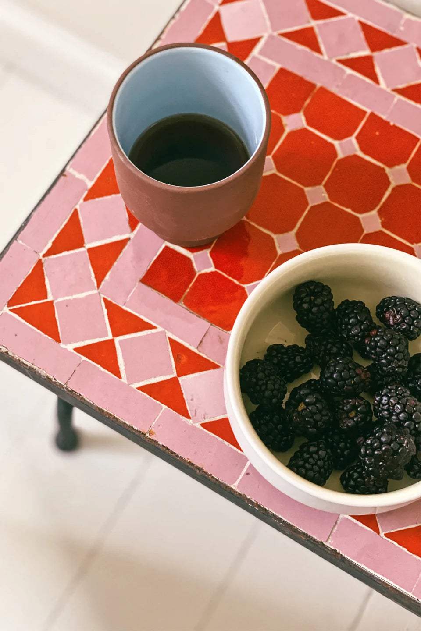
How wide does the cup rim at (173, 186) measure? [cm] My estimate is 7.7 cm.
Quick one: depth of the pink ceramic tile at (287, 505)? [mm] Close to 498 mm.
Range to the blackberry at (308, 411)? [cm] 46.3 cm, roughly.
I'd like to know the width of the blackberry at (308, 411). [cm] Around 2.1 cm across.
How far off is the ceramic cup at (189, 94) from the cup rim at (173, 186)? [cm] Around 8.0 cm, point to point.
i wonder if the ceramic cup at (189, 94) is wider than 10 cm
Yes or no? No
